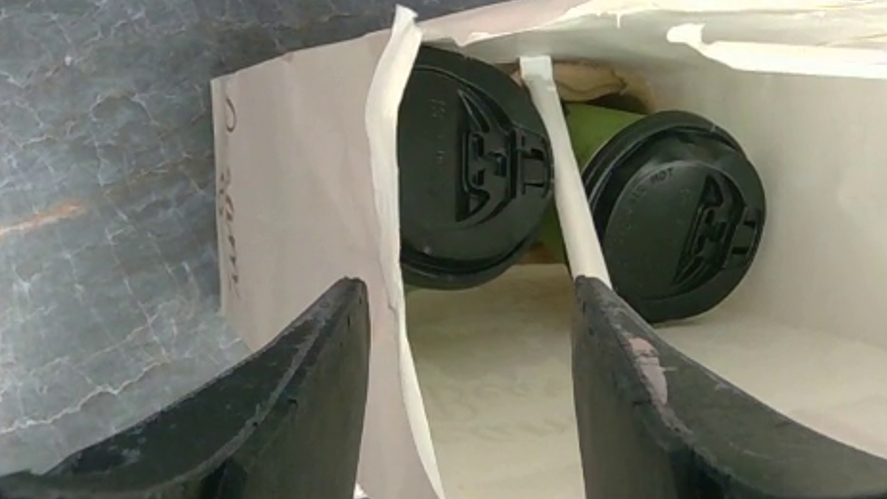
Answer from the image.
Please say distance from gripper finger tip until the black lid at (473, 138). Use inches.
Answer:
6.0 inches
